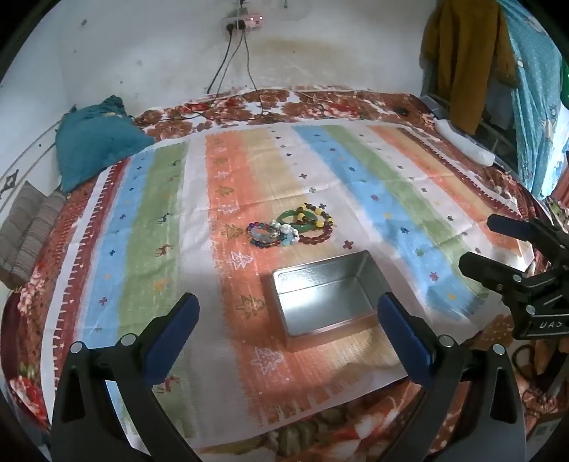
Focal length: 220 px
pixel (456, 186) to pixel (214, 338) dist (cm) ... 78.6
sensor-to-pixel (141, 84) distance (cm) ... 68.0
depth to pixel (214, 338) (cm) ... 25.6
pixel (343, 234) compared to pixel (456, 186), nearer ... pixel (343, 234)
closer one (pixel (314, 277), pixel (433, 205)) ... pixel (314, 277)
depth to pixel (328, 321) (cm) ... 28.5
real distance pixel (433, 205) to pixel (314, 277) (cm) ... 40.7
